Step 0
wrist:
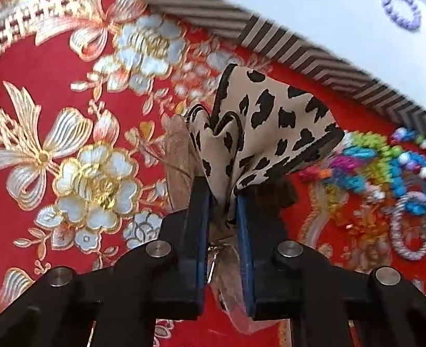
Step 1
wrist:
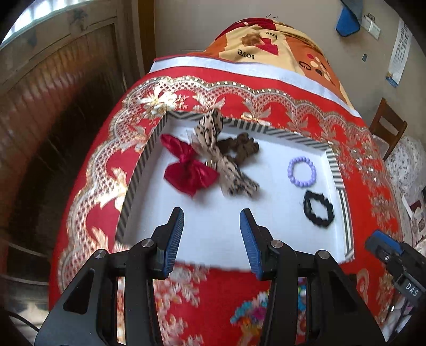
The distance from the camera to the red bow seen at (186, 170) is 218 mm.
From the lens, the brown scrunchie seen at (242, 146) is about 252 mm away.
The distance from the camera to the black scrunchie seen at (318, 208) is 231 mm.
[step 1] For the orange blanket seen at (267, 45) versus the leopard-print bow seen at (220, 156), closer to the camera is the leopard-print bow.
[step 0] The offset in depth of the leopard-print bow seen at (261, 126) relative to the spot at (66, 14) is -92 mm.
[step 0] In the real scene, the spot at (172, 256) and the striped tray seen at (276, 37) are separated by 172 mm, point to point.
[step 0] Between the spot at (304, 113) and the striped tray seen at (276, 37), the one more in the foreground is the spot at (304, 113).
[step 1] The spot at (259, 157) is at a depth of 274 mm.
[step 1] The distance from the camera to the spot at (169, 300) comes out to 152 mm.
